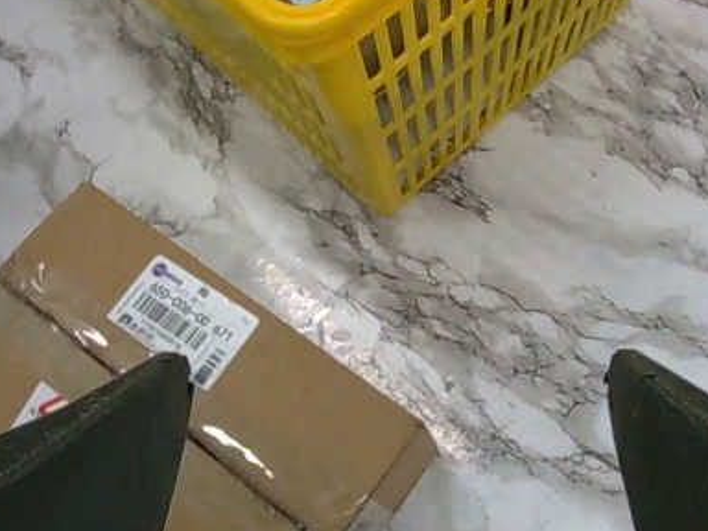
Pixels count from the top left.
Along the approach direction, how far must the gripper still advance to reach the box at (301, 463)?
Options: 8.2in | 3.0in | 1.8in | 4.9in
3.0in
If you want to line up with the printed label at (170, 310), is it a left or a right move?
Options: right | left
left
In this wrist-cam shot, is the box at (301, 463) on the left or the right side of the fingers?
Options: left | right
left
Looking down the gripper's axis, how far ahead of the tips is the printed label at (170, 310)?
Options: 6.1in | 9.7in | 15.5in
6.1in
